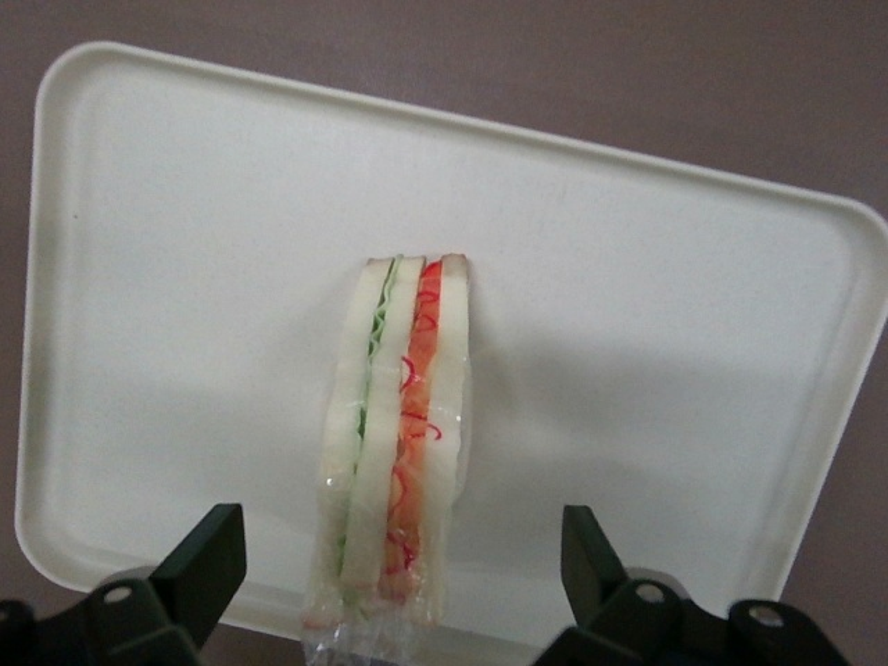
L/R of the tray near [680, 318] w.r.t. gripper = Right
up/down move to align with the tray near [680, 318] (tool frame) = Up by 4.8 centimetres
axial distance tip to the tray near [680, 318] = 8.8 centimetres
